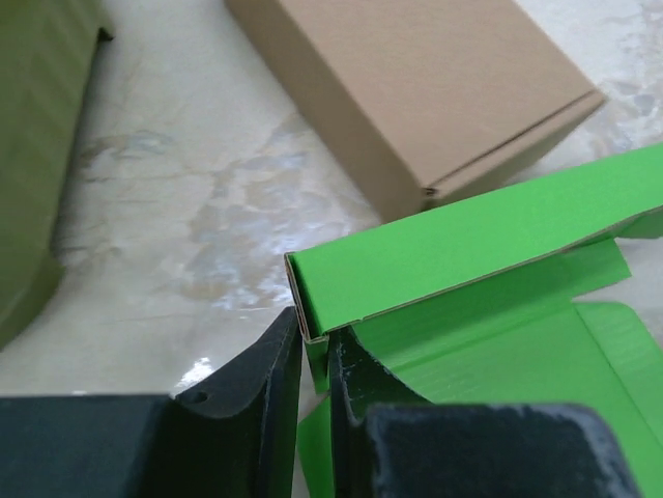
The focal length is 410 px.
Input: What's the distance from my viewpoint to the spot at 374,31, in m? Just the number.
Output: 0.165
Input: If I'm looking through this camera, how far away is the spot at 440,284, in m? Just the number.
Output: 0.101
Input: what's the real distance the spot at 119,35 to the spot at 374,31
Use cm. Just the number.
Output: 15.0
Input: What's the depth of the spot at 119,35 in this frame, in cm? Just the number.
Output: 22.1
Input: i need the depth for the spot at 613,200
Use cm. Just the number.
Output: 10.9
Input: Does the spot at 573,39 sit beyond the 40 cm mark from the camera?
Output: no
